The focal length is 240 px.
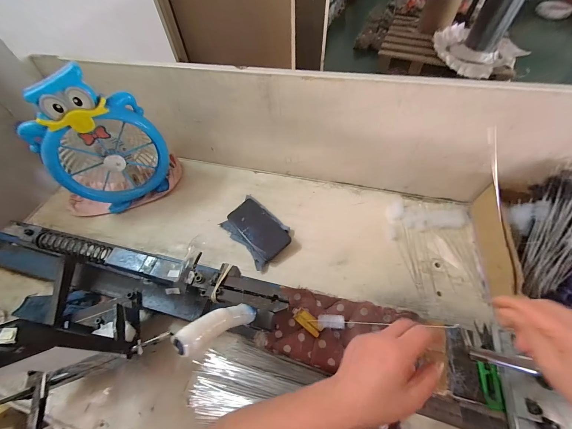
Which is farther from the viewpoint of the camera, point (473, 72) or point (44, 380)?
point (473, 72)

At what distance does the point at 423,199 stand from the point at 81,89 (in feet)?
2.488

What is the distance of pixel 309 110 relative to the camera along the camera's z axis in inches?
19.89

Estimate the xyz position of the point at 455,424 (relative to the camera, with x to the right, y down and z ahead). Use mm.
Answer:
(267, 331, 381)

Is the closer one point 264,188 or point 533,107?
point 533,107

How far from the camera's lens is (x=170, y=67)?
20.10 inches

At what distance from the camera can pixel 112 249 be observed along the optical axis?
0.392m

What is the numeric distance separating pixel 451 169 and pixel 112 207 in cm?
82.3

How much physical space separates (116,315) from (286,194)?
434 millimetres

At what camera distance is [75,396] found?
1.412ft

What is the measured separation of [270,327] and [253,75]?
45.5cm

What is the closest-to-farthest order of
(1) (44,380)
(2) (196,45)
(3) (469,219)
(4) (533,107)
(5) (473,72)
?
(1) (44,380) < (4) (533,107) < (3) (469,219) < (2) (196,45) < (5) (473,72)

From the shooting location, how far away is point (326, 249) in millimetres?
553

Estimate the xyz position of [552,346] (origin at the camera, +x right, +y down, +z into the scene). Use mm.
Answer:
(248, 123, 226)

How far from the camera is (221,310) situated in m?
0.280

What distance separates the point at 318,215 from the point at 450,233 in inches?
11.89

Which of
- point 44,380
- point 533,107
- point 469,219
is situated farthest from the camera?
point 469,219

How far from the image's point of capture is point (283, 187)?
0.661 meters

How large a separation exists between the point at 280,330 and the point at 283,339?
1.5 cm

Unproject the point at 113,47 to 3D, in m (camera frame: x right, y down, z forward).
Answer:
(-0.572, -0.555, 0.803)

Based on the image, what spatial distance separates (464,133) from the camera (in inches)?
18.14

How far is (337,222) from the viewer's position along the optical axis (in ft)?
1.933

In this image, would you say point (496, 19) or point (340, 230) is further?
point (496, 19)
